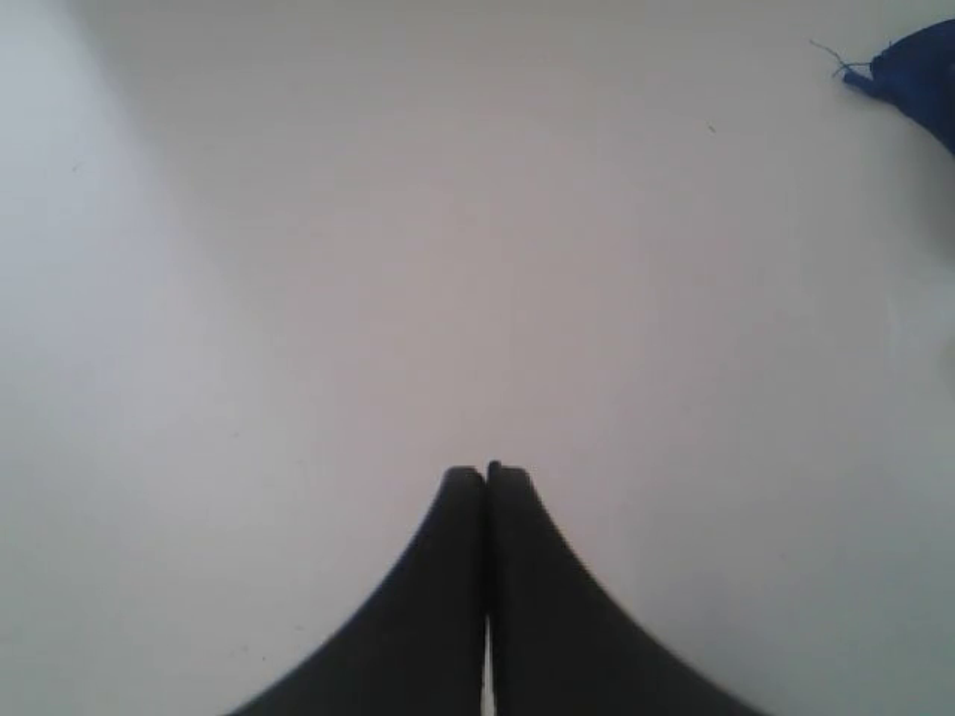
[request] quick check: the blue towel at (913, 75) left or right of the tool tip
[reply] right
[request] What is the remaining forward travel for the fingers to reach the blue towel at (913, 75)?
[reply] approx. 0.299 metres
